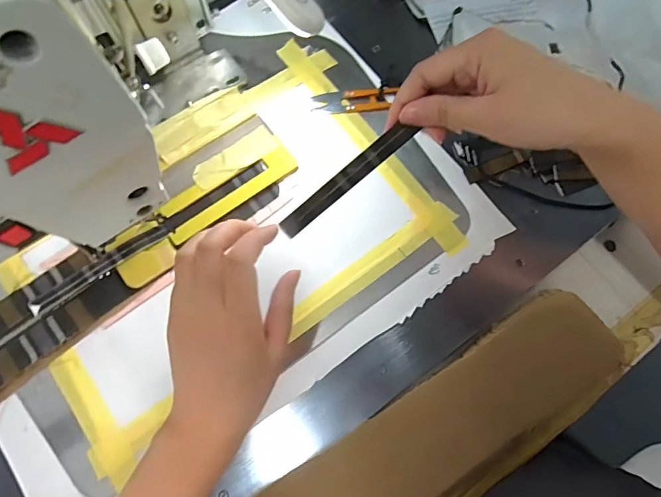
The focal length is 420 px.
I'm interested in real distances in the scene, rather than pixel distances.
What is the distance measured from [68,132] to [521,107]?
24.9 centimetres

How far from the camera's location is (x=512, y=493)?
294 millimetres

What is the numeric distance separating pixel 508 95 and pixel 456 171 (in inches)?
6.28

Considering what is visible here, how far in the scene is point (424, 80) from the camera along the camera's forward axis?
0.275 m

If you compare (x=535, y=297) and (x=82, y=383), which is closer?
(x=82, y=383)

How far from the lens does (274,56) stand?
0.456 m

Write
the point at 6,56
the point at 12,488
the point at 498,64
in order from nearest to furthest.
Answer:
the point at 6,56 → the point at 498,64 → the point at 12,488

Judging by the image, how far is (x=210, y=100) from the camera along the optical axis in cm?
41.6

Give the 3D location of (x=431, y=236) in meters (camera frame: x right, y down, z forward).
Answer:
(0.094, -0.011, 0.393)

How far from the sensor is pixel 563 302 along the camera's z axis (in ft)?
1.207

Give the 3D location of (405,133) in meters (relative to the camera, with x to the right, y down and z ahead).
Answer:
(0.053, -0.081, 0.299)

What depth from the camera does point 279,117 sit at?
1.413 feet

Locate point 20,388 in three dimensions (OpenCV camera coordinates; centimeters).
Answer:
(-25.8, 11.6, 34.9)

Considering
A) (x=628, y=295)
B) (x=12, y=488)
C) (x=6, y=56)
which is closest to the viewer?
(x=6, y=56)

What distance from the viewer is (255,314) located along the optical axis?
27.4 centimetres

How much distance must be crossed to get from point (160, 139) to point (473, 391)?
1.188 ft

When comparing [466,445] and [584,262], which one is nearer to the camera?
[466,445]

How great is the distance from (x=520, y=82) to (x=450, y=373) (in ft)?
0.736

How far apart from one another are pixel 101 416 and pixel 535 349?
0.363m

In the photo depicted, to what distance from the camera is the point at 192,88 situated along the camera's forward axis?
0.423 m

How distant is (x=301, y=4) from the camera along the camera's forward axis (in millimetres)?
260

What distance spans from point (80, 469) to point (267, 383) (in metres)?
0.184

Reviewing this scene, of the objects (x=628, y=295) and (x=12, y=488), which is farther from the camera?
(x=628, y=295)
